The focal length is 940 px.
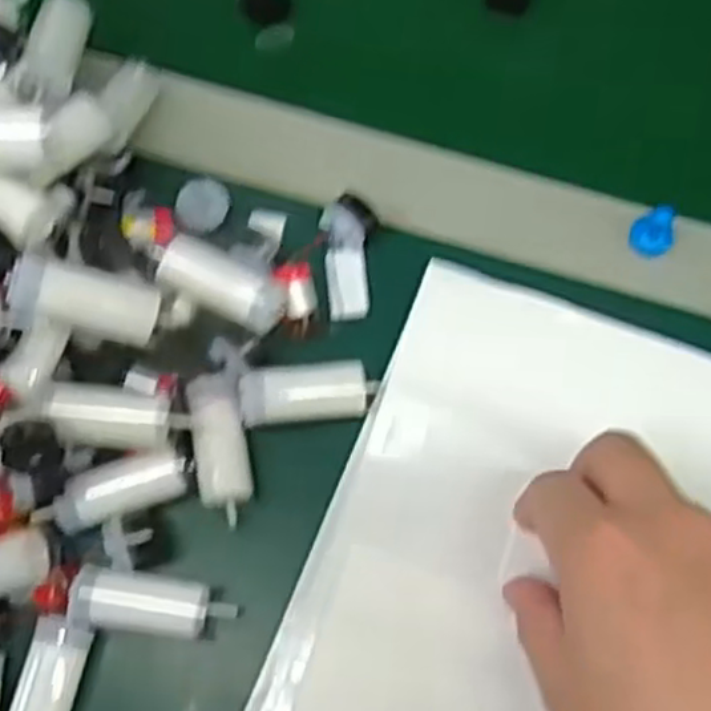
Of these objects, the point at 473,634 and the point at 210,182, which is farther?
the point at 210,182

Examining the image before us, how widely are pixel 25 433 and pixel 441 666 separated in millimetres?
173

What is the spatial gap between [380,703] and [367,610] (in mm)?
34

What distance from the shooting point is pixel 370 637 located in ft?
1.168

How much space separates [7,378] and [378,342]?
14.4 cm

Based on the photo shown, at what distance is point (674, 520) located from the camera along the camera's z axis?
0.917 feet

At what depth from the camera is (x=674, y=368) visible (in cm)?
36.6

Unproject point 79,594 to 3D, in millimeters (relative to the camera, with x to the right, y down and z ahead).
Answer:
(-100, 87, 347)

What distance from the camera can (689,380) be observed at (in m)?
0.363

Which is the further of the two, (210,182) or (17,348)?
(210,182)

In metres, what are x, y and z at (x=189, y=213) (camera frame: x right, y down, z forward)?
(-0.069, -0.059, 0.397)

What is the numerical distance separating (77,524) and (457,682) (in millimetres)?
155

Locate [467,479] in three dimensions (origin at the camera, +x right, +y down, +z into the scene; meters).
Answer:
(0.044, 0.049, 0.365)

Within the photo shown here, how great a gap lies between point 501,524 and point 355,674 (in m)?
0.079

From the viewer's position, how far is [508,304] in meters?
0.381

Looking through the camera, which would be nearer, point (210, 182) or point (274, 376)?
point (274, 376)

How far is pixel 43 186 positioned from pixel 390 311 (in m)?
0.143

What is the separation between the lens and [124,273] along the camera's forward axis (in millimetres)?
362

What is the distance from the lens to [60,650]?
34.9 cm

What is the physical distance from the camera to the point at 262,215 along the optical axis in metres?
0.413

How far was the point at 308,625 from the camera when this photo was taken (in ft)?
1.169
